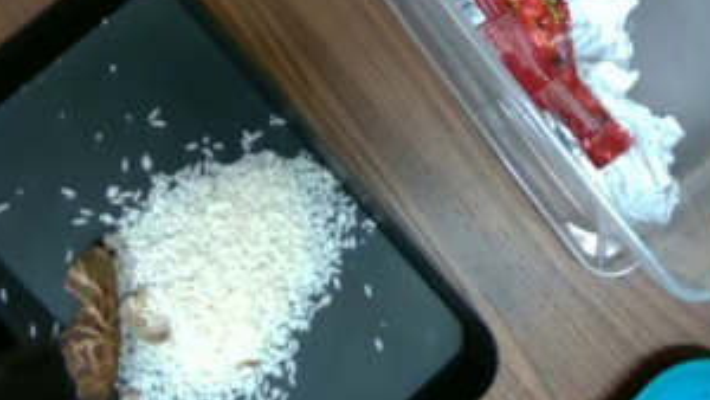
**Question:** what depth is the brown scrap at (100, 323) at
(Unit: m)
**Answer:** Somewhere near 0.384 meters.

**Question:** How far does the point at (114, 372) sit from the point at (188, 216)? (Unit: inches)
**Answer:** Close to 3.2 inches.

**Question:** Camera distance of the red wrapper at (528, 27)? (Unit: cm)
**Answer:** The camera is 35.9 centimeters from the red wrapper at (528, 27).

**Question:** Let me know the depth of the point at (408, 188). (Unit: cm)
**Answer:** I'd say 40.8 centimeters.

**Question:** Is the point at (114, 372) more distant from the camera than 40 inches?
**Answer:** nope

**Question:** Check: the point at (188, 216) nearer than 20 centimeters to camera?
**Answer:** nope

